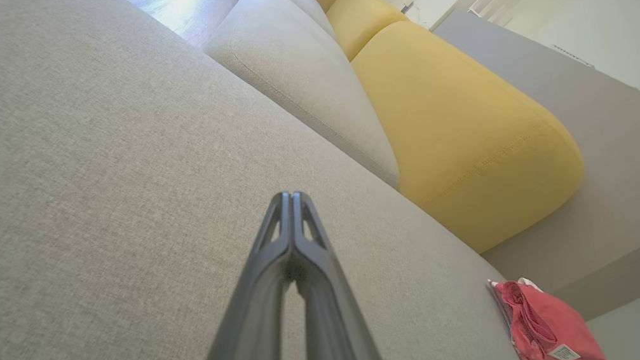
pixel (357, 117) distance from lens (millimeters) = 777
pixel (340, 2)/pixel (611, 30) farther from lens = pixel (340, 2)
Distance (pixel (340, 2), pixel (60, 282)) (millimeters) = 2716
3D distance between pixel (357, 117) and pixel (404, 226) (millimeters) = 395
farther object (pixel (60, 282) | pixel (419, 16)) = pixel (419, 16)
